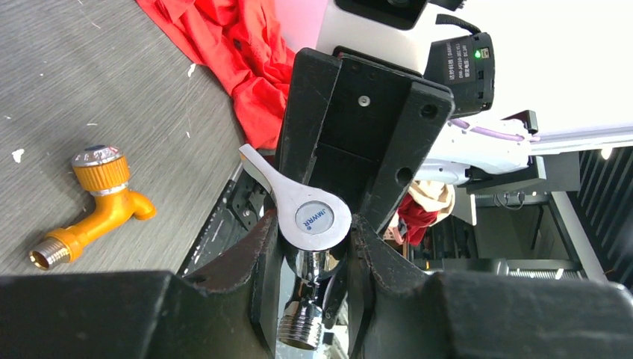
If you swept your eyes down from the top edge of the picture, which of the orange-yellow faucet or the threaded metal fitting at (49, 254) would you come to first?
the orange-yellow faucet
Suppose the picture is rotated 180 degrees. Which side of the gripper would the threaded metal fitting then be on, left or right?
right
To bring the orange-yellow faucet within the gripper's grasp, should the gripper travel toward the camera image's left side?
yes
